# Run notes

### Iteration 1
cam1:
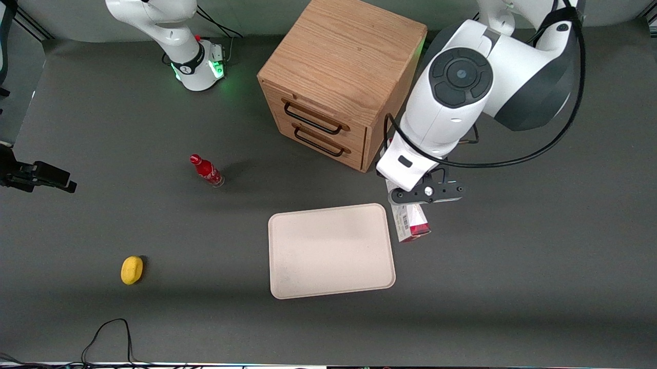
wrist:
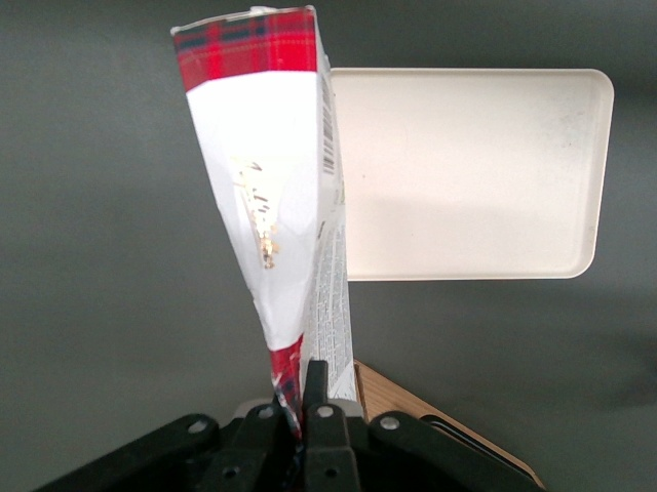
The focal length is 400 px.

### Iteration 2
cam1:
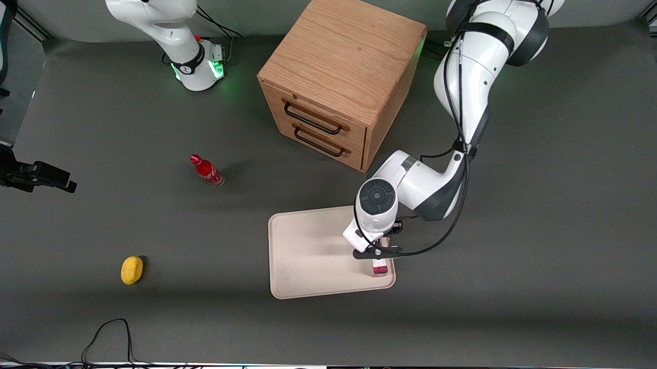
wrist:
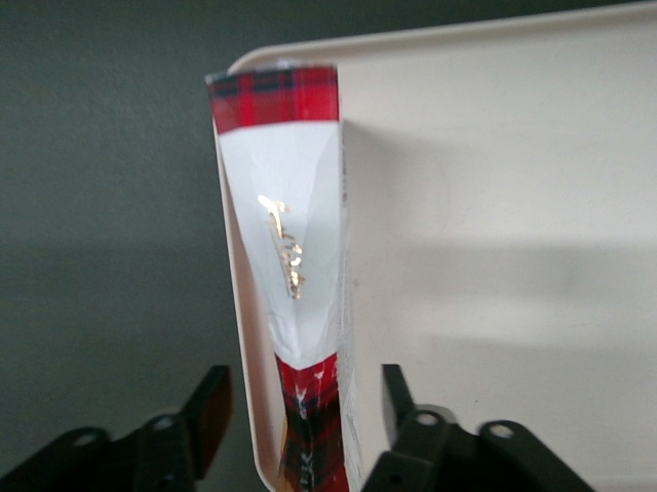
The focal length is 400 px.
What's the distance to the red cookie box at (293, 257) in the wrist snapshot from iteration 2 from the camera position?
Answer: 5.0 inches
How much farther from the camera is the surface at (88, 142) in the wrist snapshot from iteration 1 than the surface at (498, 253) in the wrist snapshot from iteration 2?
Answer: 10.9 inches
